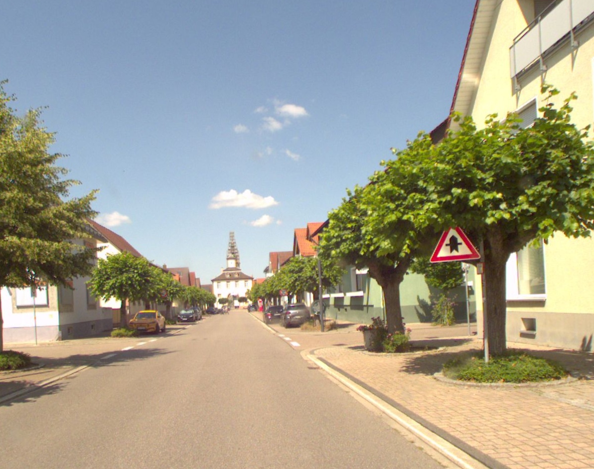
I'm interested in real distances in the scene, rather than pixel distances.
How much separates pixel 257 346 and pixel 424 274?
1407 cm

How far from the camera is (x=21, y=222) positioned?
12598 mm

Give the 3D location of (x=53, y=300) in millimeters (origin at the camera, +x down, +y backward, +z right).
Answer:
(3680, -25925, -13904)

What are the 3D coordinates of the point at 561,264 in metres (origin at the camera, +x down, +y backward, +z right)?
(0.81, -12.50, 6.17)

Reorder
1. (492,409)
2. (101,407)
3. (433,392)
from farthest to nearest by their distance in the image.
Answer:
(433,392) → (101,407) → (492,409)

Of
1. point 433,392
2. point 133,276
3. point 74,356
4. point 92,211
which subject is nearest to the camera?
point 433,392

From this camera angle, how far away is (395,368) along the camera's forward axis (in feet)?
35.4

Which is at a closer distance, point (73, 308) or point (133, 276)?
point (133, 276)

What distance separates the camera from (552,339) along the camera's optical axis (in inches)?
498

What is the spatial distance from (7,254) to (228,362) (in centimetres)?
685

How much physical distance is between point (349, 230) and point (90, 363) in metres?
8.64

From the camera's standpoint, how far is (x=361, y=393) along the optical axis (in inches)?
323

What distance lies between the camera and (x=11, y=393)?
29.6 ft

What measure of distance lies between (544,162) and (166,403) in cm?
670

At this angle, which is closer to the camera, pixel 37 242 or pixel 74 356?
pixel 37 242

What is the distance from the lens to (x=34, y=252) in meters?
11.9

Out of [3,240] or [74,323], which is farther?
[74,323]

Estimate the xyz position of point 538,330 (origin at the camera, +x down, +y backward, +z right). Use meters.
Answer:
(2.53, -13.28, 6.13)

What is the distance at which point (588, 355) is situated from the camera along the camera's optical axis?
1071 cm

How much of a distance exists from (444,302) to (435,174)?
19.3 metres

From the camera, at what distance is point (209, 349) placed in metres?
16.8

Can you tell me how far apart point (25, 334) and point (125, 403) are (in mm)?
22160

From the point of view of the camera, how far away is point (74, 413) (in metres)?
6.80
